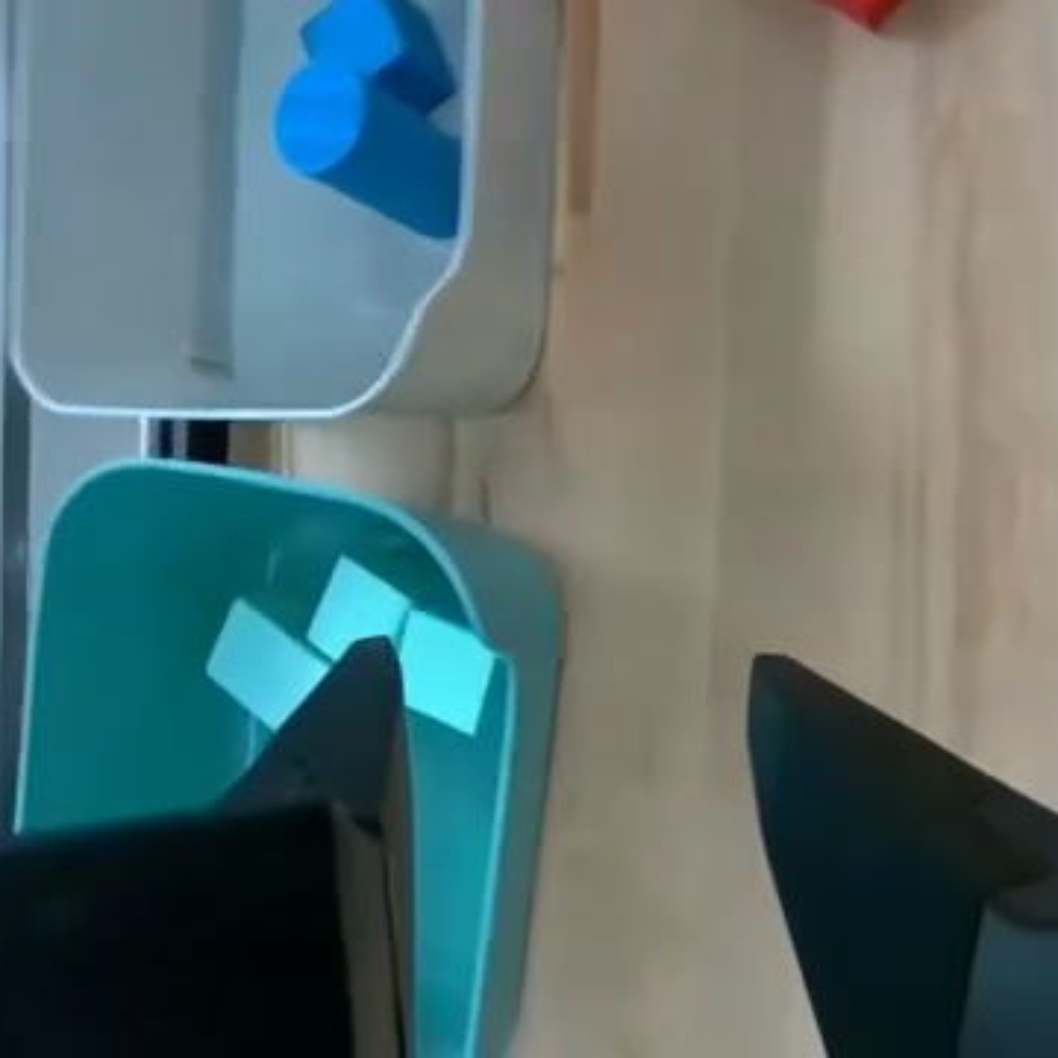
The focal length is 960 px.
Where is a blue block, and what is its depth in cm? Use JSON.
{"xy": [354, 136], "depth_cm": 24.0}
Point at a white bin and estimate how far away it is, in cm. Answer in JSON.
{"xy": [224, 298], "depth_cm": 33.0}
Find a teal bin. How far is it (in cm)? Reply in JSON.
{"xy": [186, 539], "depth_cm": 29.7}
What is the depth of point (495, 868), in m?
0.244
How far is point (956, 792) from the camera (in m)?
0.072
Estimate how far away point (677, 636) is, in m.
0.271
